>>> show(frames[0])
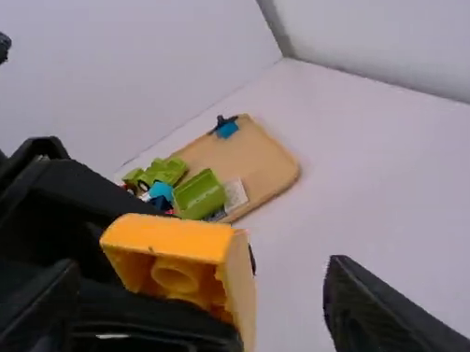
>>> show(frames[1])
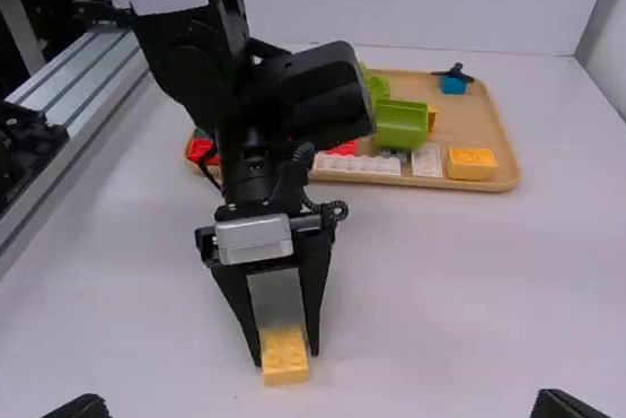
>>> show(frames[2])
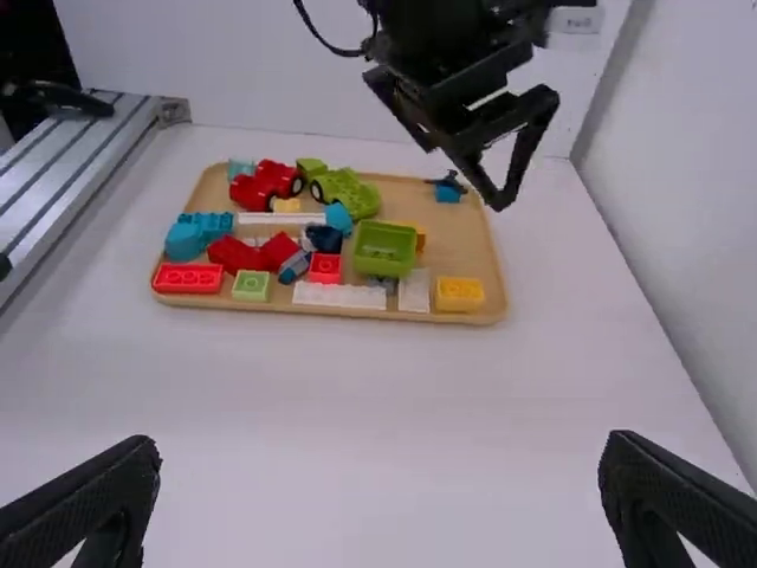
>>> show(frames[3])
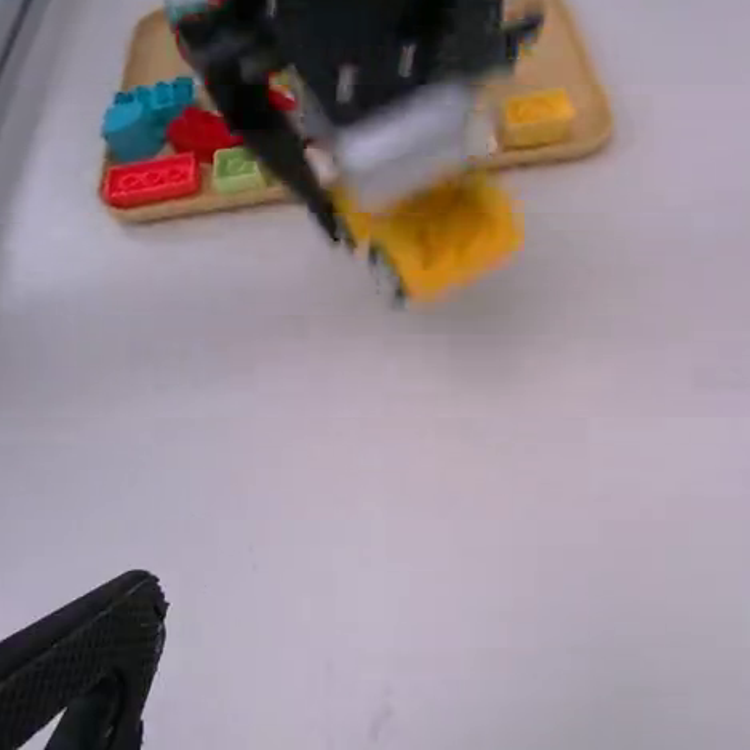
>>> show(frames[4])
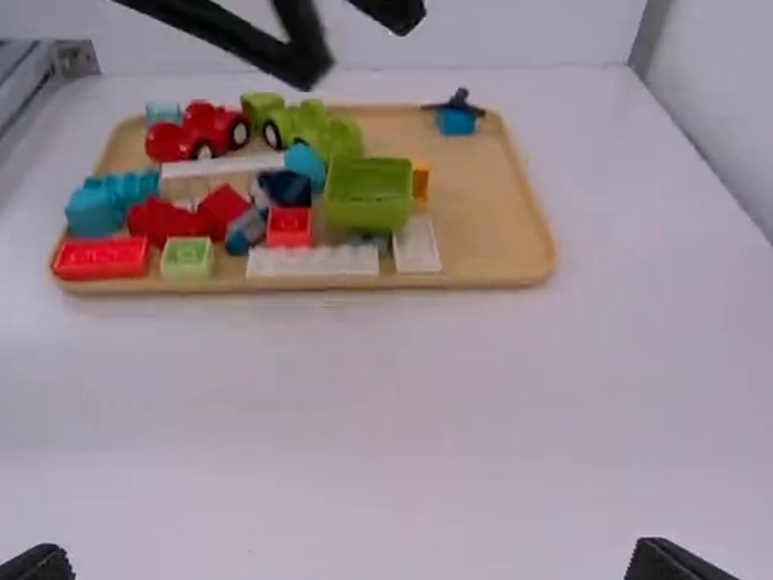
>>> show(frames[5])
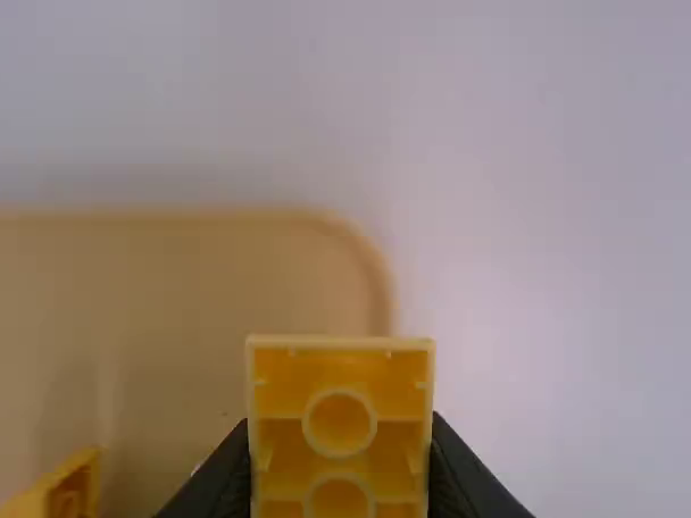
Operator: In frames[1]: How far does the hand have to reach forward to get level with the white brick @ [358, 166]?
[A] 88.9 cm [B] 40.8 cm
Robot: [B] 40.8 cm
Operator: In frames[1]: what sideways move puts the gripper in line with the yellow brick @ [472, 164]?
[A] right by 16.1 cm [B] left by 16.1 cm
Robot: [A] right by 16.1 cm
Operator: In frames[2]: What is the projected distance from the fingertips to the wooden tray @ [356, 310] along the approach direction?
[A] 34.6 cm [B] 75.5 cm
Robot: [A] 34.6 cm
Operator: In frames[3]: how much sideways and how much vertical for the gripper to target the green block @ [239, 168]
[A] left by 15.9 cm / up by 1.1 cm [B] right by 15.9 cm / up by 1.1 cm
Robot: [A] left by 15.9 cm / up by 1.1 cm
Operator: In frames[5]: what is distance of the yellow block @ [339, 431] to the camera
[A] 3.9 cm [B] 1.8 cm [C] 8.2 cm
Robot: [C] 8.2 cm
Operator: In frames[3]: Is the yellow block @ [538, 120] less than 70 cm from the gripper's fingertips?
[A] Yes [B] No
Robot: [A] Yes
